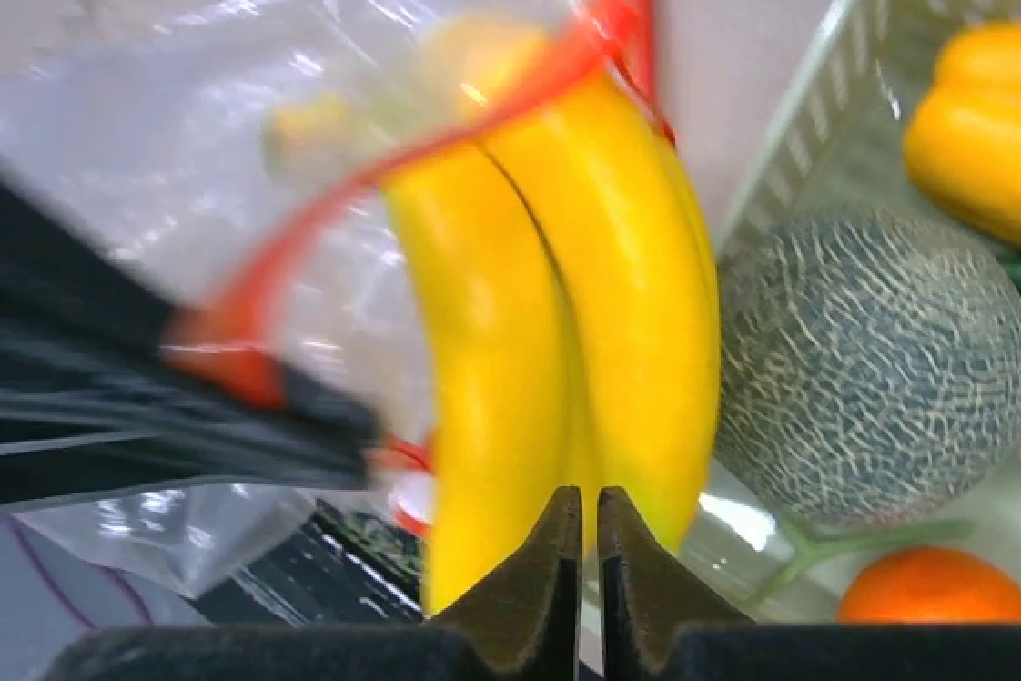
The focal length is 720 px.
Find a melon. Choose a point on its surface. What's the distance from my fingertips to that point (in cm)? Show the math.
Where the fingertips would meet: pixel (589, 497), depth ≈ 15.0 cm
Melon: pixel (879, 366), depth ≈ 21.2 cm
Ahead = object depth − fingertip depth = 21.2 − 15.0 = 6.2 cm
Right of the fingertips ≈ 8.6 cm
Down from the fingertips ≈ -3.2 cm
Distance = √(ahead² + right² + down²) = √(6.2² + 8.6² + (-3.2)²) = 11.1 cm
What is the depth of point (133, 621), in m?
0.507
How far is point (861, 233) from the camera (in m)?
0.229
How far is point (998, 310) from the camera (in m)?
0.219
